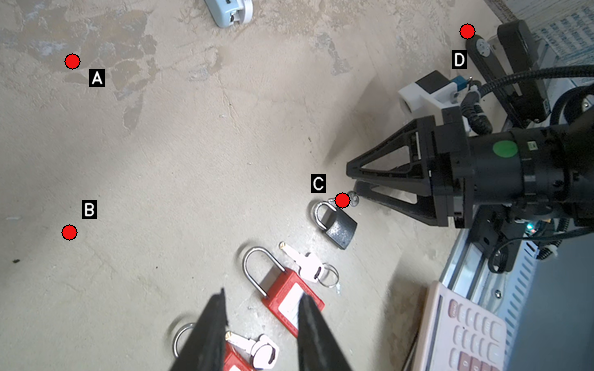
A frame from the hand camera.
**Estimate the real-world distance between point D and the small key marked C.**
~358mm

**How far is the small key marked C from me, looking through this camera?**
~321mm

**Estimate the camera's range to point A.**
~215mm

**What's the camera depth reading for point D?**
~455mm

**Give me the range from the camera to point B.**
~208mm

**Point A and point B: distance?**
~142mm

